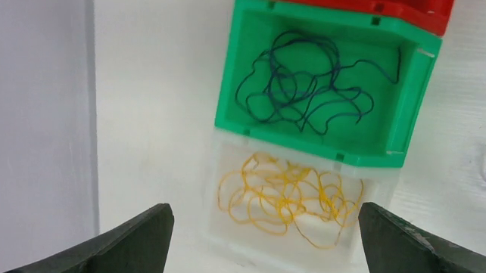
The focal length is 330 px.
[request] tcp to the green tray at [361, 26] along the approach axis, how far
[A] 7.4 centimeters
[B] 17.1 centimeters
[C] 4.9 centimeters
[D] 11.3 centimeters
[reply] B
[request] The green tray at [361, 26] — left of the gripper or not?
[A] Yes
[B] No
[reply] B
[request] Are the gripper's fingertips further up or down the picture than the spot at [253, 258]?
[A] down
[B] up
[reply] B
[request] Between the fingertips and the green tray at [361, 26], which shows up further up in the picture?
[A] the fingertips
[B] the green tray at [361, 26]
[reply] B
